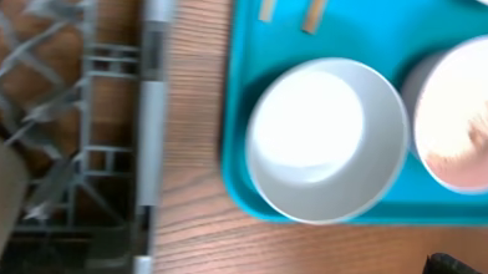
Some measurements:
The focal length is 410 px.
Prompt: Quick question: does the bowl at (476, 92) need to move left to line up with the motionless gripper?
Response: Yes.

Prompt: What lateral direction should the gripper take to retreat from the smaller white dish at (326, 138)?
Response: Left.

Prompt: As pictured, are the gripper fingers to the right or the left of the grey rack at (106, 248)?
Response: Right.

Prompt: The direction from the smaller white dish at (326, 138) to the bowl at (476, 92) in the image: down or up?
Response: Up.

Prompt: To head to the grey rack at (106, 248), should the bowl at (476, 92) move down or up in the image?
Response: Down.

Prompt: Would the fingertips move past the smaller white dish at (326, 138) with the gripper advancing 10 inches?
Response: Yes.

